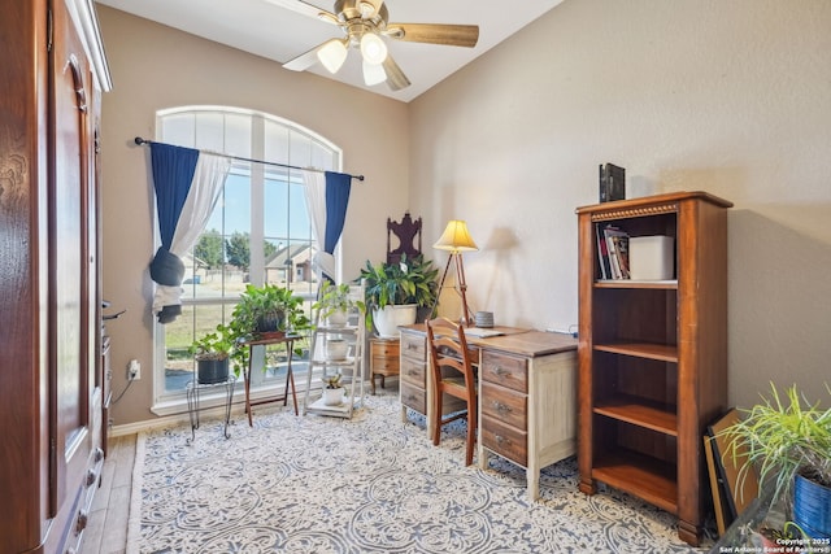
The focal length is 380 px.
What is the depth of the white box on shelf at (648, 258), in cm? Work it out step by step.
Edges: (628, 257), (674, 257)
True size: about 23.4 cm
Apparent size = 674 - 628 = 46 px
Distance = focal length * true size / apparent size = 380 * 23.4 / 46 = 193.3 cm
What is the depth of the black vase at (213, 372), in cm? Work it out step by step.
Edges: (197, 370), (229, 370)
True size: about 24.6 cm
Apparent size = 229 - 197 = 32 px
Distance = focal length * true size / apparent size = 380 * 24.6 / 32 = 292.1 cm
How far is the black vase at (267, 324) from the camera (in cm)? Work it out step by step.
Edges: (256, 323), (283, 322)
True size: about 22.2 cm
Apparent size = sqrt((283 - 256)^2 + (323 - 322)^2) = 27 px
Distance = focal length * true size / apparent size = 380 * 22.2 / 27 = 312.4 cm
